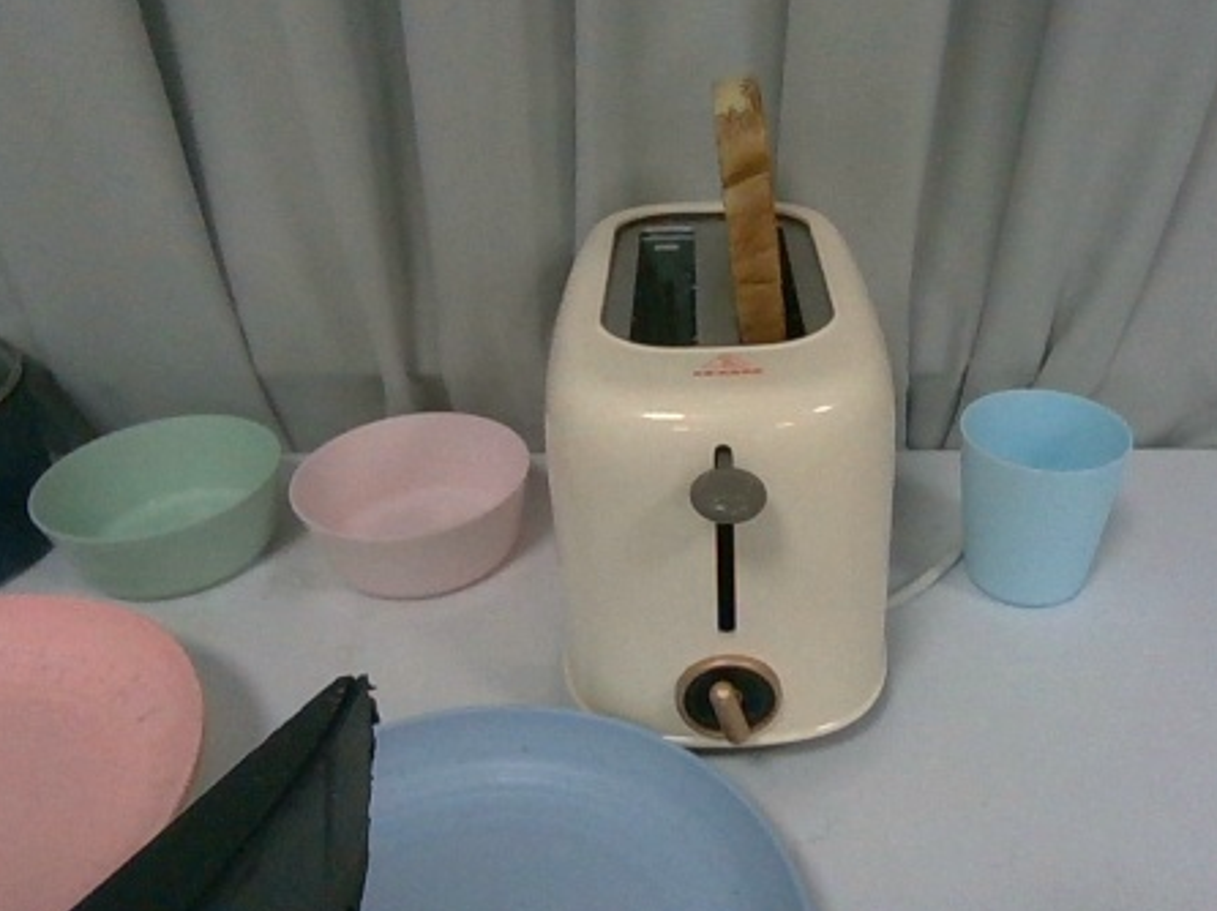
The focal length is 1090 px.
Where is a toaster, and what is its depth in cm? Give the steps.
Pixel: (719, 467)
Opposite edges: (549, 474), (890, 474)
Apparent span = 890 - 549 = 341 px
True span: about 11.9 cm
Distance = focal length * true span / apparent span = 1090 * 11.9 / 341 = 38.0 cm
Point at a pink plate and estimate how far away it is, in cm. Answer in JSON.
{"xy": [4, 740], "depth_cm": 43.3}
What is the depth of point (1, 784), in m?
0.415
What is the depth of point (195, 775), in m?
0.393
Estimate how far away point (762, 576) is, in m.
0.376
